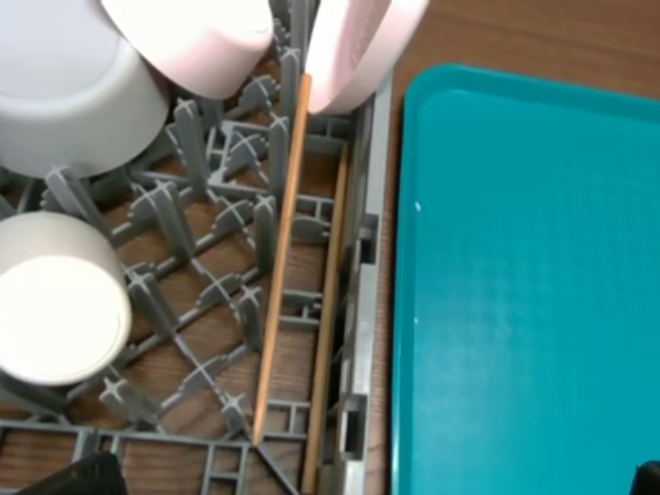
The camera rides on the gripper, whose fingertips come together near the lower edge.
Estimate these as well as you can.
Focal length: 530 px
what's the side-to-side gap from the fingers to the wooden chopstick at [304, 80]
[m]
left 0.049 meters

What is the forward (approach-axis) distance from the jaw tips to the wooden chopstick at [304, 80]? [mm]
294 millimeters

